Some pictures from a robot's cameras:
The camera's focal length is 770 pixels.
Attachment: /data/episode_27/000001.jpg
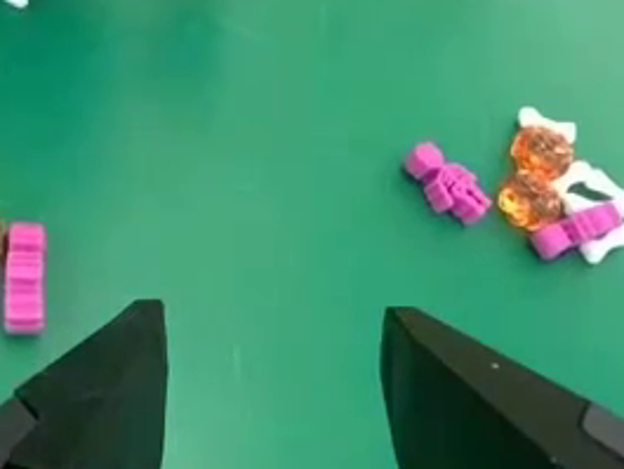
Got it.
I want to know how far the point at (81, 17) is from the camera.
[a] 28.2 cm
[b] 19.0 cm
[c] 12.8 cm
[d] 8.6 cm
[a]
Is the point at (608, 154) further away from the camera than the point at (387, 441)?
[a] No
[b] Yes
[b]
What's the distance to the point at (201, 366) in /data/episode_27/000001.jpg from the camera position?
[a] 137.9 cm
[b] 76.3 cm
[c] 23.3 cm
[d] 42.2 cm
[c]
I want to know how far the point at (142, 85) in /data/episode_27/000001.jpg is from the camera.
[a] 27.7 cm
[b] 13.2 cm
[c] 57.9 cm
[a]
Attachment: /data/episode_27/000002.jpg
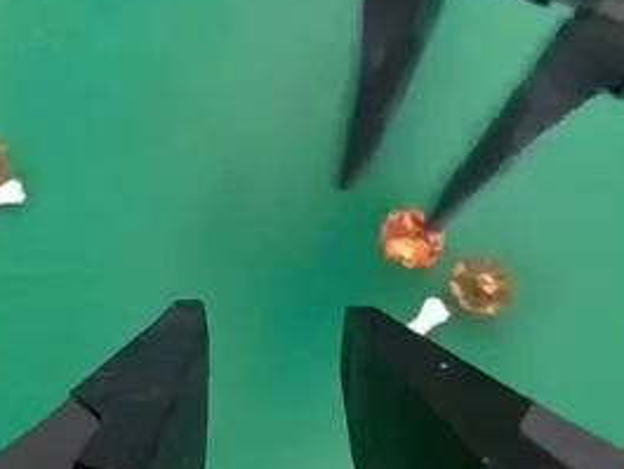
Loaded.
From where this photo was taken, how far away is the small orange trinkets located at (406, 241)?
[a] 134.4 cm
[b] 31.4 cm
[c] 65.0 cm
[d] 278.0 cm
[b]
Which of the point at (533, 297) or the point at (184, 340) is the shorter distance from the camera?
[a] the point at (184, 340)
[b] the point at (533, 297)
[a]
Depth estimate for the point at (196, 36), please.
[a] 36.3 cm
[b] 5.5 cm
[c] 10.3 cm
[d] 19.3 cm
[a]
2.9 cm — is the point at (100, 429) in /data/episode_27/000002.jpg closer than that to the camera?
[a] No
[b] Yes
[a]
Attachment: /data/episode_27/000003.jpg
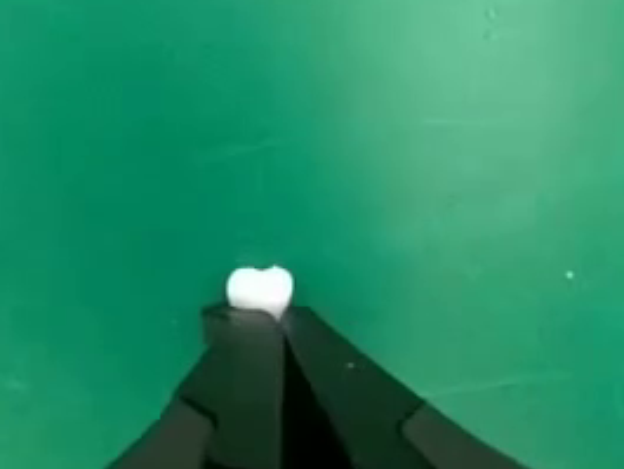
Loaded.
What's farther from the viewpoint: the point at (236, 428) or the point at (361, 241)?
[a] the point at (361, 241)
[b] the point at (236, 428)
[a]
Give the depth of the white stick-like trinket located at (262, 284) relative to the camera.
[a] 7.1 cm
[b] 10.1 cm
[b]
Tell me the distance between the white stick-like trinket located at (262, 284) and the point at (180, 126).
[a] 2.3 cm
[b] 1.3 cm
[a]
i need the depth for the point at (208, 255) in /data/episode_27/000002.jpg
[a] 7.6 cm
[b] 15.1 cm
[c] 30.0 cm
[c]
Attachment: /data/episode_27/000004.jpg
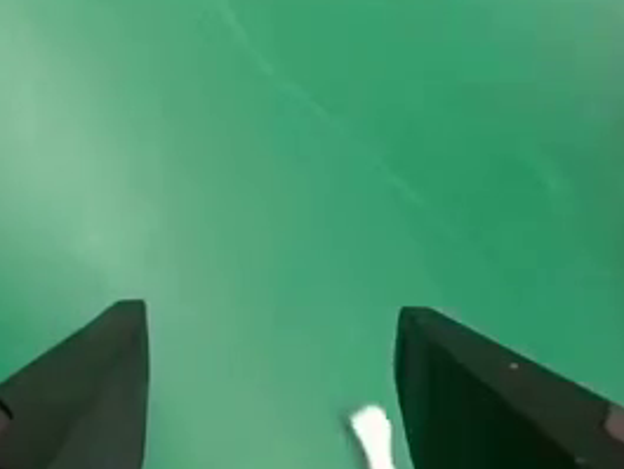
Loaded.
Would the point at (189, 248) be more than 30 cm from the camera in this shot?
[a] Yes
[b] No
[b]
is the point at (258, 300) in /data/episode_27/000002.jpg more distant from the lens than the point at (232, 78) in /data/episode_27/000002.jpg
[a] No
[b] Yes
[a]
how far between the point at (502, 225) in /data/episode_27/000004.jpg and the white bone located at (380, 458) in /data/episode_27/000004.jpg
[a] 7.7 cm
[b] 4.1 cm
[a]
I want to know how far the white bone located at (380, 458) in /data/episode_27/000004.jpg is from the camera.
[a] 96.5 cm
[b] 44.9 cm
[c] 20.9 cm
[c]
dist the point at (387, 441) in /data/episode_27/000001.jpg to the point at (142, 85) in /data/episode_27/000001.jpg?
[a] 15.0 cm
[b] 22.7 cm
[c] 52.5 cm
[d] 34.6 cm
[a]
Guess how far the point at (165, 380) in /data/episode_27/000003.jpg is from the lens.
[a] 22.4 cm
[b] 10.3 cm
[b]
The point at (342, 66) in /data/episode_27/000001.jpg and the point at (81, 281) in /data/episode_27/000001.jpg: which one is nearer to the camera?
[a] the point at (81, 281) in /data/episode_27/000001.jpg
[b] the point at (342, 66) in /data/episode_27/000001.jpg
[a]
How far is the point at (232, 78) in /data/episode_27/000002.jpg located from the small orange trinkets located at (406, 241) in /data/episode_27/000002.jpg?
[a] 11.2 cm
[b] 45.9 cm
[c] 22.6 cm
[a]
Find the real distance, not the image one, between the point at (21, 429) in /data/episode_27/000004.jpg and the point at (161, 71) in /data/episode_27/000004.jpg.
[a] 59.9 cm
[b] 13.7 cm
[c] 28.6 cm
[b]
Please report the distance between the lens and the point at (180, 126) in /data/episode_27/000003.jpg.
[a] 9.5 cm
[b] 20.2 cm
[a]
